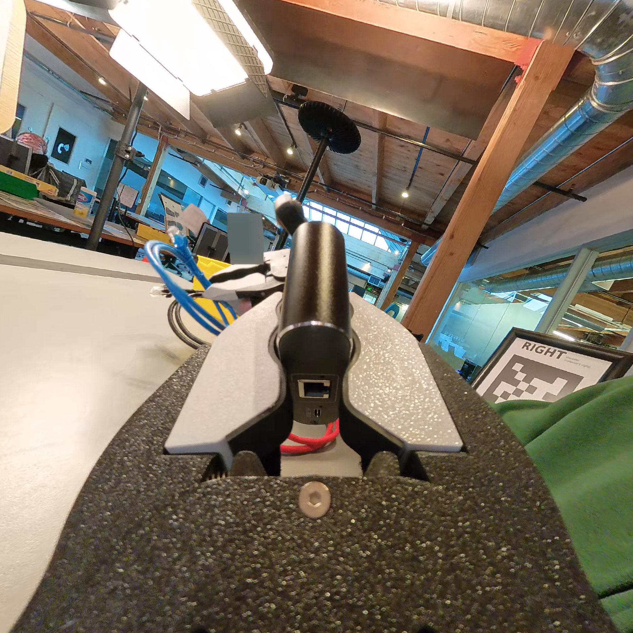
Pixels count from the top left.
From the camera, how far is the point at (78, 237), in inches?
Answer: The camera is 68.6in from the point at (78, 237).
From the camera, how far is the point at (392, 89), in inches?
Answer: The camera is 80.3in from the point at (392, 89).
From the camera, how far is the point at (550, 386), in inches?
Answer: The camera is 22.2in from the point at (550, 386).
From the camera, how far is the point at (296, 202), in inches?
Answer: The camera is 12.1in from the point at (296, 202).
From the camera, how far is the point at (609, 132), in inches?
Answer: The camera is 99.6in from the point at (609, 132).
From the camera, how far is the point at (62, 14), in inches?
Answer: The camera is 155.2in from the point at (62, 14).
